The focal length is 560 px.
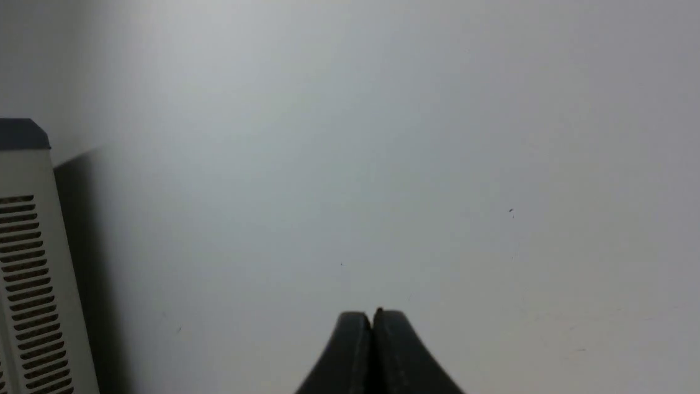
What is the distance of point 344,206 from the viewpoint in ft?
2.566

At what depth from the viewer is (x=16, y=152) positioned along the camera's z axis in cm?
109.3

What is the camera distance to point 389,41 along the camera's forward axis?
2.347ft

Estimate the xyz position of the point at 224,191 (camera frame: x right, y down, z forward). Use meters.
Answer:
(-0.205, -0.009, 0.925)

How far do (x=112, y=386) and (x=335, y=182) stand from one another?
768 mm

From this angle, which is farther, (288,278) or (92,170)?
(92,170)

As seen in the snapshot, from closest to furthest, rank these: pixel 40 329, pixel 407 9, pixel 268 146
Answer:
pixel 407 9 → pixel 268 146 → pixel 40 329

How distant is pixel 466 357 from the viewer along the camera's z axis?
0.697 meters

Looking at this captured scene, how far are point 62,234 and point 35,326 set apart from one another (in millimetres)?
184

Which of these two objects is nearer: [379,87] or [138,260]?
[379,87]

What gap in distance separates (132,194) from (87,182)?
0.516 ft

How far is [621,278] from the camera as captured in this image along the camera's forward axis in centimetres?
58.1

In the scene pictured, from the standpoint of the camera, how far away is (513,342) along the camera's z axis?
65.8 centimetres

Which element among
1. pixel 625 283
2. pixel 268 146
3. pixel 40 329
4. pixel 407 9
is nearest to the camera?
pixel 625 283

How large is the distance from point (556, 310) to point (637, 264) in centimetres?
10.0

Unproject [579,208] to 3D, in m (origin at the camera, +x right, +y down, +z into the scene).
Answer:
(0.244, 0.012, 0.599)

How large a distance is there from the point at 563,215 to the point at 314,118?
1.194 ft

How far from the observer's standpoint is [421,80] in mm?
693

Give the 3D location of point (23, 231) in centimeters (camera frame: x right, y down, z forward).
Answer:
(-61.6, 6.6, 107.0)

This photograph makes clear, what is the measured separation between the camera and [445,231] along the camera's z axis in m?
0.694

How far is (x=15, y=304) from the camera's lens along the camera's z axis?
1.033 m

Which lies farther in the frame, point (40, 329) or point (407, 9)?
point (40, 329)

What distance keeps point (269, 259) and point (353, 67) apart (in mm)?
325
